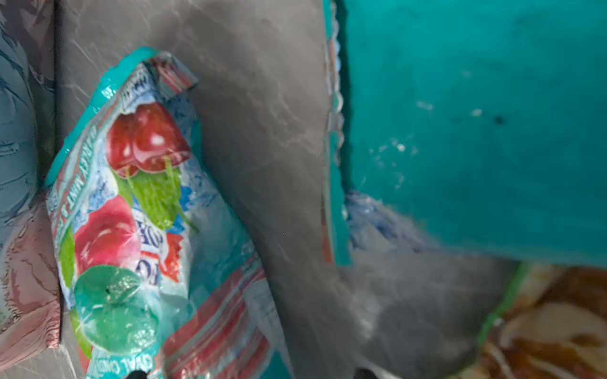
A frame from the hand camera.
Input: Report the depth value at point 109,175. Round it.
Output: It's 10 centimetres away.
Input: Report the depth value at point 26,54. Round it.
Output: It's 13 centimetres away.
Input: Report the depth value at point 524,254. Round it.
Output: It's 7 centimetres away.
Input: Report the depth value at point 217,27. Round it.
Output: It's 12 centimetres away.
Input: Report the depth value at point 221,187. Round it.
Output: It's 12 centimetres away.
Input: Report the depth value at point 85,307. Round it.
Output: It's 10 centimetres away.
